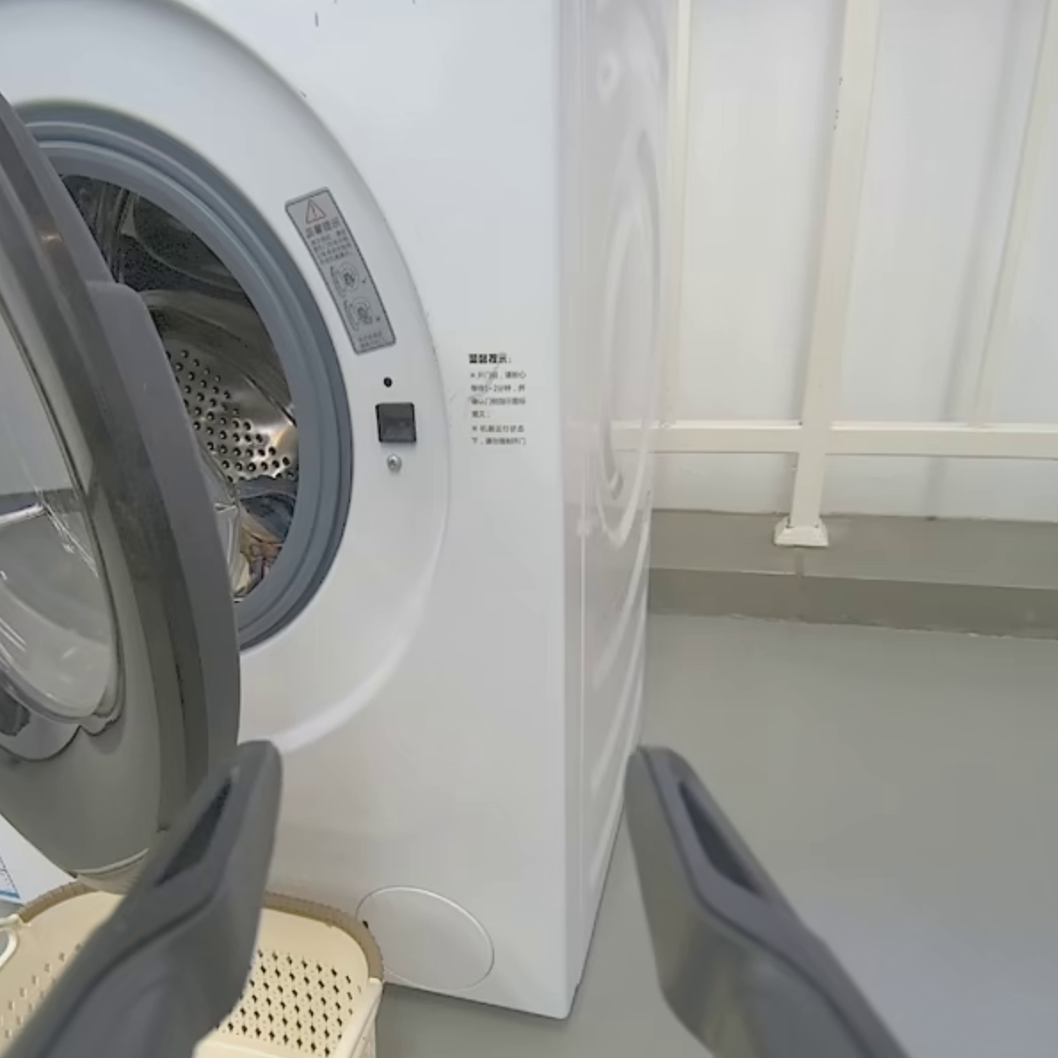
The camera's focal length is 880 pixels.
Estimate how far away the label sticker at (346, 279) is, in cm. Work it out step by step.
Actual size ≈ 8.0 cm
Edge pixels: (306, 196), (380, 348)
Apparent size = √((380 − 306)² + (348 − 196)²) = 169 px
Distance from the camera = focal length × actual size ÷ apparent size = 880 × 8.0 ÷ 169 = 41.7 cm
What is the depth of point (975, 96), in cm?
98.6
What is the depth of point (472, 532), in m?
0.467
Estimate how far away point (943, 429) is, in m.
1.105
